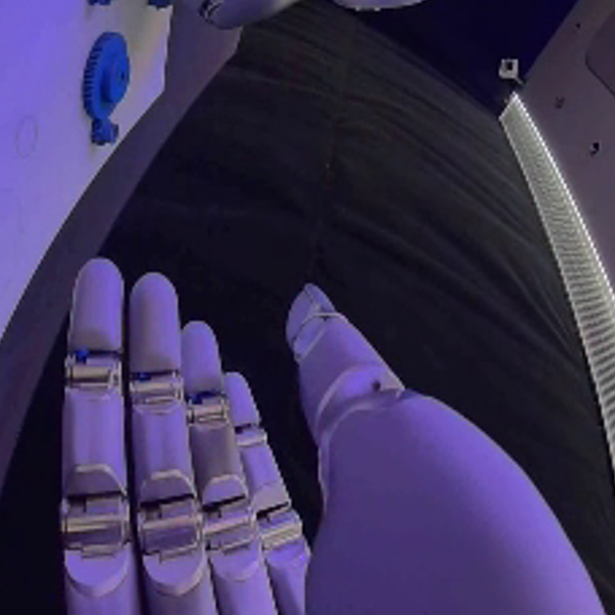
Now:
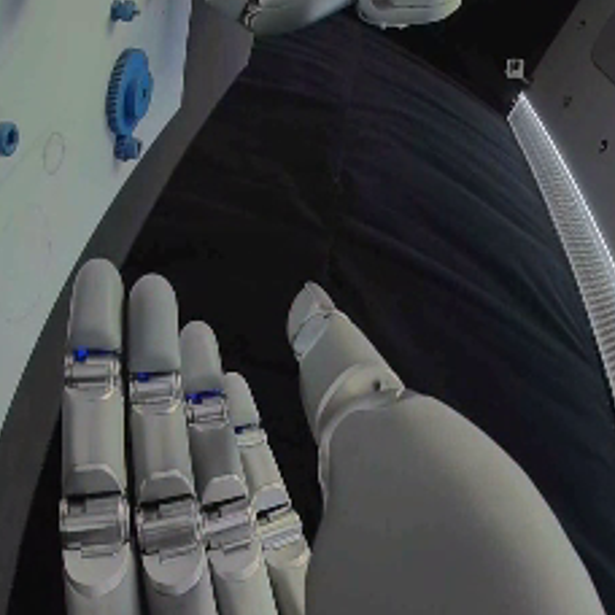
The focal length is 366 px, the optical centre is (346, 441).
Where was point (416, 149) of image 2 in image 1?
[406, 144]
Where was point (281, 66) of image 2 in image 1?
[273, 55]
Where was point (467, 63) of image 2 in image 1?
[460, 61]
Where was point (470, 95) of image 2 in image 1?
[462, 93]
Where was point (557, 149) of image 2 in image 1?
[548, 150]
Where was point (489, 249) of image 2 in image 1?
[477, 246]
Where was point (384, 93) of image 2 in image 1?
[376, 86]
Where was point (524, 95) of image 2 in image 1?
[517, 95]
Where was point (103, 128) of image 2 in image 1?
[79, 112]
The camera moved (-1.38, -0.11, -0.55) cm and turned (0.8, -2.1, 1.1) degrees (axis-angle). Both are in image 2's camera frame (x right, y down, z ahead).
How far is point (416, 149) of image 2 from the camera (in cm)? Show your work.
Match in image 1: (406, 144)
Lens distortion: too large to triangulate
Depth ≈ 140.6 cm
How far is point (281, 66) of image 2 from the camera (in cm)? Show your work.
Match in image 1: (273, 55)
Lens distortion: too large to triangulate
Depth ≈ 127.2 cm
